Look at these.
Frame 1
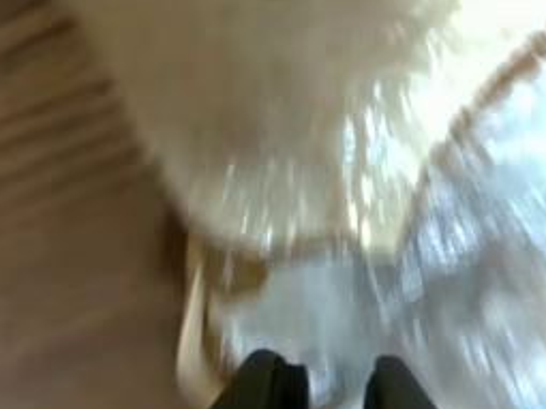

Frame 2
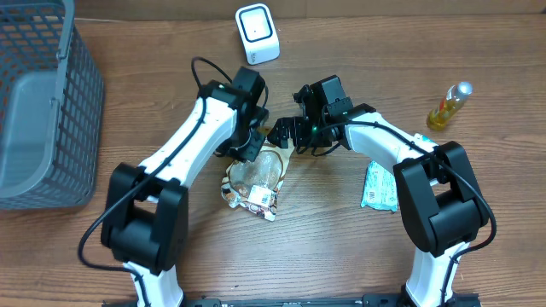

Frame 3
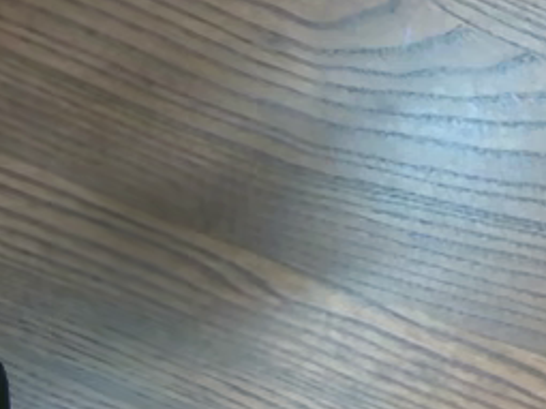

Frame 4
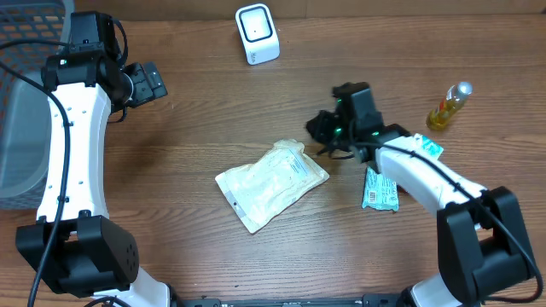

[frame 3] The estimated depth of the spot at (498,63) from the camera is 28.4 cm.
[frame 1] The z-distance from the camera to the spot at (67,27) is 14.0 cm.
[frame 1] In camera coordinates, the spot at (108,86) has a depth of 14.6 cm.
